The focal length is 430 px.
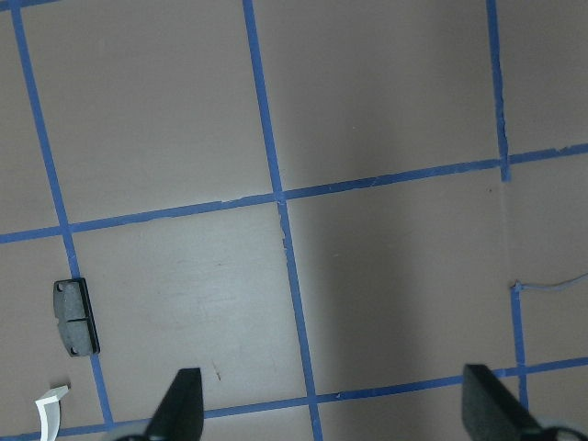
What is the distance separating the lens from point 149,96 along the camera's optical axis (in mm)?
448

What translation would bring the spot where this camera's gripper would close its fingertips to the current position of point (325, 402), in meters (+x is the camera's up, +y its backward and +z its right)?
(-0.152, -0.334, 0.022)

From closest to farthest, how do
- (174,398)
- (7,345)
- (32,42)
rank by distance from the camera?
(174,398)
(32,42)
(7,345)

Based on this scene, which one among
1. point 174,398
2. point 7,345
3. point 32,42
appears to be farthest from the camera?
point 7,345

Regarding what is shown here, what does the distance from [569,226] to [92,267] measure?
52.6 cm

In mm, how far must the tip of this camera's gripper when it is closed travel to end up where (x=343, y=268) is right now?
314

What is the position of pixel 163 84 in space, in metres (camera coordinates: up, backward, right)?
(0.145, -0.446, -0.138)

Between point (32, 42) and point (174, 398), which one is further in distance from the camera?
point (32, 42)

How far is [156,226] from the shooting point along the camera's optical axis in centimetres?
46.7

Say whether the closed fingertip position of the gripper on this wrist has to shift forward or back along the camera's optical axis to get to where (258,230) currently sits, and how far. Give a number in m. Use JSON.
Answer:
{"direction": "forward", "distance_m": 0.306}

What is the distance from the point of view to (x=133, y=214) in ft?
1.53

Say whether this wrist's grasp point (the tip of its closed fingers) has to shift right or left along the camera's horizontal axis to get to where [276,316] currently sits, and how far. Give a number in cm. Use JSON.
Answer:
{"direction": "left", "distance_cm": 3.5}

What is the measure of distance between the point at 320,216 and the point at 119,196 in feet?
0.72

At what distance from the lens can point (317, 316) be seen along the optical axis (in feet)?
1.57

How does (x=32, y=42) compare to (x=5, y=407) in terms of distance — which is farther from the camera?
(x=5, y=407)

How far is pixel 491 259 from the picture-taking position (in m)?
0.47

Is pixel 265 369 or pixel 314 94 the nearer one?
pixel 314 94

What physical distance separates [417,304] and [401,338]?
4.4 cm

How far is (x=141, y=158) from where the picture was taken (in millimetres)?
457

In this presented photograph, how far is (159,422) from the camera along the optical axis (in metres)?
0.11

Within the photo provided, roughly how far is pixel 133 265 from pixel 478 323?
1.281ft

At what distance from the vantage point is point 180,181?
460 millimetres

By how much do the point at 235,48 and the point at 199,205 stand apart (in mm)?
168

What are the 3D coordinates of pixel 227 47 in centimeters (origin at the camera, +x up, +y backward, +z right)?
(18.0, -43.9, -7.1)

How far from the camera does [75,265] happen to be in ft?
1.56

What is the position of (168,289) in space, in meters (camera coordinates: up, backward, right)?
(-0.076, -0.478, -0.143)

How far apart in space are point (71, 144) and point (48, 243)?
0.372ft
